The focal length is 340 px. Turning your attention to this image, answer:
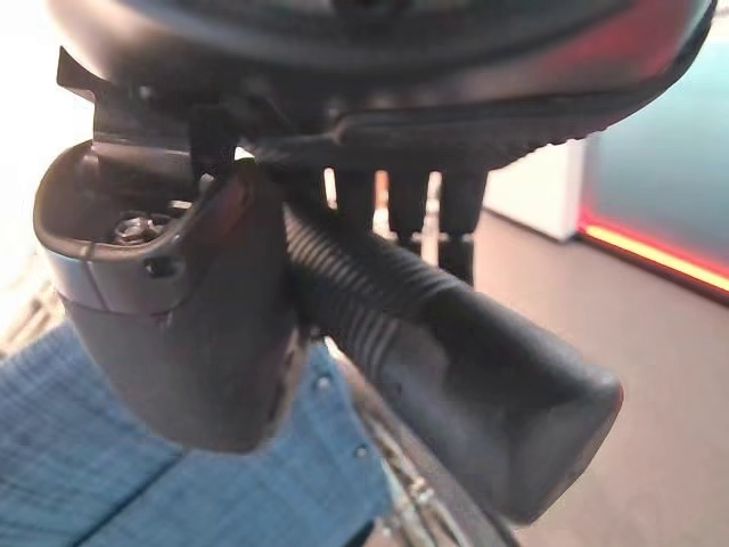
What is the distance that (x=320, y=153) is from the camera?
0.08 metres

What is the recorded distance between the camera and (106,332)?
67 mm

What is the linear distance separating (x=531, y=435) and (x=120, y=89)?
0.303ft

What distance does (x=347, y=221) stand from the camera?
99 mm

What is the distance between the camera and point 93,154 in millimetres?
66

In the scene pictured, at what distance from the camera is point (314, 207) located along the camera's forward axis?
0.327 feet

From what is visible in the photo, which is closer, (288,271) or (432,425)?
(432,425)

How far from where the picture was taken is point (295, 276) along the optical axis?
0.298 ft

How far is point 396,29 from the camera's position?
0.152 ft

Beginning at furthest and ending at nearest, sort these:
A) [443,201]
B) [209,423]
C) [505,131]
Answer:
[443,201]
[209,423]
[505,131]

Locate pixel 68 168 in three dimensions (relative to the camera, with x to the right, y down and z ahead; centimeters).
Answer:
(-5.7, -2.3, 6.7)

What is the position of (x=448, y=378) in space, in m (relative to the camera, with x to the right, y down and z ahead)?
(0.016, 0.018, 0.064)

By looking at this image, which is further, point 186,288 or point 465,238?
point 465,238

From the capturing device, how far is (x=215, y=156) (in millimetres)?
67

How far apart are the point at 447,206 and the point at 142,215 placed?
0.09 metres

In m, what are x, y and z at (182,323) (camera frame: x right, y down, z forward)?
(-0.036, 0.008, 0.068)

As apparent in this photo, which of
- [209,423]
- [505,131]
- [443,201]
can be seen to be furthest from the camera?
[443,201]

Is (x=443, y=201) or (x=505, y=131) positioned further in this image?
(x=443, y=201)

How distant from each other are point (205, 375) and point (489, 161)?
0.270 feet

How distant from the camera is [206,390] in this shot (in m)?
0.08

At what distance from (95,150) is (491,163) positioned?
0.280ft

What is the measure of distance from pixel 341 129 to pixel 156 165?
0.114 ft

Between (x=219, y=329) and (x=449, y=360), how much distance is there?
0.05 meters
